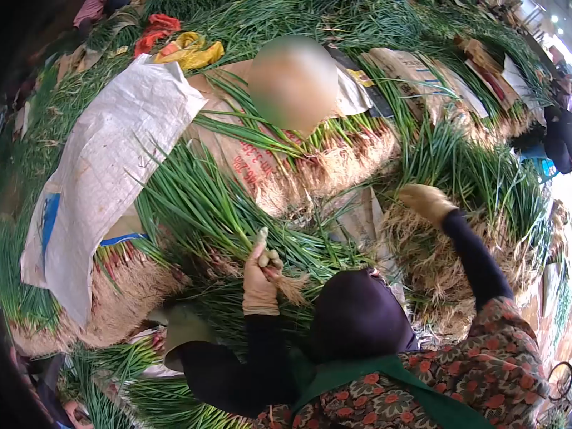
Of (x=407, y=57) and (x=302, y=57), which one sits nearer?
(x=302, y=57)

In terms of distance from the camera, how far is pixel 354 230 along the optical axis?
0.759 metres

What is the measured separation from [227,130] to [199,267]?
16.12 inches

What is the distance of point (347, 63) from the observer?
2.444 feet

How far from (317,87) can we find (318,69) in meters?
0.071

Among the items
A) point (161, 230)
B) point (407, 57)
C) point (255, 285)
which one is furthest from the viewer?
point (407, 57)

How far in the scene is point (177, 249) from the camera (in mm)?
565

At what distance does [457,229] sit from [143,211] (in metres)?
0.742

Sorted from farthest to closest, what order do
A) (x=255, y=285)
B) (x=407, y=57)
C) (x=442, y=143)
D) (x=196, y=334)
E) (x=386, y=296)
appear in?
(x=407, y=57)
(x=442, y=143)
(x=196, y=334)
(x=255, y=285)
(x=386, y=296)

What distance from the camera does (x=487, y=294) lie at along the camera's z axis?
256mm

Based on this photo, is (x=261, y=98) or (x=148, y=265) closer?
(x=148, y=265)

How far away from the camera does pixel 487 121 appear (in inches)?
31.33

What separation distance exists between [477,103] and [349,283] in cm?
133.0

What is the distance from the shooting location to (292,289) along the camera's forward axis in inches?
16.52

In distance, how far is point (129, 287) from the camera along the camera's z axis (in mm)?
433

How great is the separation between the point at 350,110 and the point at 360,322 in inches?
25.49

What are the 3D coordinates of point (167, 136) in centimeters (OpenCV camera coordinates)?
(-32.9, -20.9, 50.7)

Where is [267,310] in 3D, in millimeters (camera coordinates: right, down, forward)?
(-37, 174, 375)

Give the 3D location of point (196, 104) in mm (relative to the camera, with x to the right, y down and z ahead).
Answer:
(-247, -289, 500)

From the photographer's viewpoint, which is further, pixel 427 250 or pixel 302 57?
pixel 427 250

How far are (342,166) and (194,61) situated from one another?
2.615 feet

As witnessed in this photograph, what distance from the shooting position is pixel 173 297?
558 mm

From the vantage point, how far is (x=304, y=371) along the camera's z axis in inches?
14.76
